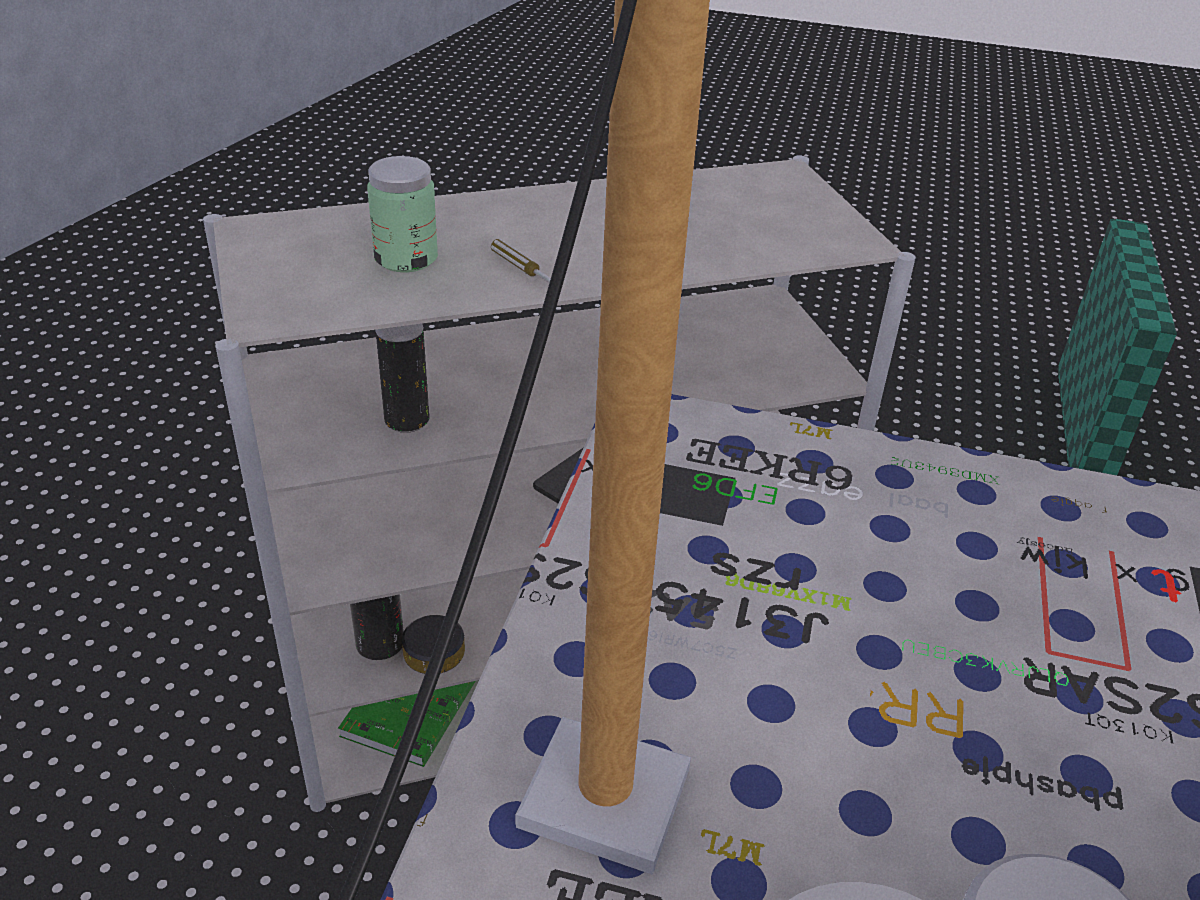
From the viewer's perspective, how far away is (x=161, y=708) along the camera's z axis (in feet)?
5.588

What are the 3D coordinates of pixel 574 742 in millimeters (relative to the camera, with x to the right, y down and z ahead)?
(-13, 150, 573)

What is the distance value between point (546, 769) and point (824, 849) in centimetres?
14.2

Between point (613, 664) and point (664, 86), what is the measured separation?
0.252 meters

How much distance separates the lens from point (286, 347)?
8.162ft

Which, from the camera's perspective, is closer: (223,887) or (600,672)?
(600,672)

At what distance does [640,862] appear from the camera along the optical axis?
52.8 centimetres

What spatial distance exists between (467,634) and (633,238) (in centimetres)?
128.7

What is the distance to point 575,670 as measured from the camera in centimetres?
62.9

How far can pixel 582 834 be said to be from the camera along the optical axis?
533mm

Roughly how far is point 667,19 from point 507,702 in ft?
1.312

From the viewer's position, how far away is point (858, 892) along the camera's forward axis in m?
0.478

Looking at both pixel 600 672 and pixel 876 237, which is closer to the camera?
pixel 600 672

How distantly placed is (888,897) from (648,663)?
0.198m

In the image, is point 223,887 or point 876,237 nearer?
point 876,237

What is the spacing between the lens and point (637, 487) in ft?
1.373

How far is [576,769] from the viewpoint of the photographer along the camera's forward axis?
0.560 meters

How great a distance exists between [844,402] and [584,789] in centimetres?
195.7

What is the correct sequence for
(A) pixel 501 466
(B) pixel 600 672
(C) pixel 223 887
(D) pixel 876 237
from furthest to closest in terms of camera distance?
(C) pixel 223 887 → (D) pixel 876 237 → (B) pixel 600 672 → (A) pixel 501 466

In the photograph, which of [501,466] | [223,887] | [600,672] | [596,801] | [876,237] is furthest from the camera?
[223,887]

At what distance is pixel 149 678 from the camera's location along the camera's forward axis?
1.747 m

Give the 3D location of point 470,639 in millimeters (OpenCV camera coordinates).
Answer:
(-183, 267, 1576)

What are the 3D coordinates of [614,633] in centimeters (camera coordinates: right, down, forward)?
(0.6, 7.7, 46.8)
